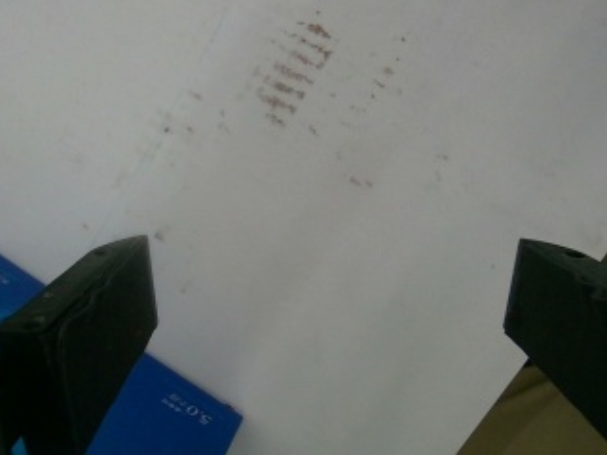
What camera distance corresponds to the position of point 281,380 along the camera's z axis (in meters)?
0.292

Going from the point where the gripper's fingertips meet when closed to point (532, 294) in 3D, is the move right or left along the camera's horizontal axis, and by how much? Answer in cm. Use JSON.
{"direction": "right", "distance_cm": 4.1}

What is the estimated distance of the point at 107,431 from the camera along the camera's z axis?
0.215 metres

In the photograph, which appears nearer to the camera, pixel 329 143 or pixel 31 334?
pixel 31 334

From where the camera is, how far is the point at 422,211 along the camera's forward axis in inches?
11.01

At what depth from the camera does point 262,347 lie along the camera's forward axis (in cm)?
29.1

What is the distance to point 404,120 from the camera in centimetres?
27.7

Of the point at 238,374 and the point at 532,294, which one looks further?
the point at 238,374

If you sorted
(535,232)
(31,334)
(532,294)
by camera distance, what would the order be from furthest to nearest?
(535,232)
(532,294)
(31,334)

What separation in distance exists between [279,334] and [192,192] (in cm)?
11.8

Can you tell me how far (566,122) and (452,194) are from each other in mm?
85

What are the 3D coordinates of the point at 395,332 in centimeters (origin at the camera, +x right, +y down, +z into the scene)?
(6.3, 7.2, 28.5)

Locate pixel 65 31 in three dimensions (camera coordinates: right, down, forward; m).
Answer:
(-0.172, -0.142, 0.290)

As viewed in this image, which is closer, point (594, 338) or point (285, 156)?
point (594, 338)

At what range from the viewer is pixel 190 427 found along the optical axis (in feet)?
0.823

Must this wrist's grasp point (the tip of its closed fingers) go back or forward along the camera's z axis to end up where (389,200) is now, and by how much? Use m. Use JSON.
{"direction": "forward", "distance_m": 0.167}

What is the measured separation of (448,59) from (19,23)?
306mm

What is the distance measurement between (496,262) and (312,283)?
124mm

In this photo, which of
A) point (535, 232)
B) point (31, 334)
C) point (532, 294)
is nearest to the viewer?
point (31, 334)

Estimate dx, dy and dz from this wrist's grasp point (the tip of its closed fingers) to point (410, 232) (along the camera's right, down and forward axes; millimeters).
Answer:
(67, -4, 167)

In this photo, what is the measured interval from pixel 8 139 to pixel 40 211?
59mm

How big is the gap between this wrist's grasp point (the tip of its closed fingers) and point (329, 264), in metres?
0.173

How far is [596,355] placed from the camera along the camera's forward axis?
69 millimetres

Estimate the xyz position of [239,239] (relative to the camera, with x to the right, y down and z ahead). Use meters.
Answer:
(-0.045, 0.009, 0.289)

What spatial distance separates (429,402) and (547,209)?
15.2 cm

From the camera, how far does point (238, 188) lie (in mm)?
287

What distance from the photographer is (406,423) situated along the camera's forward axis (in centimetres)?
28.7
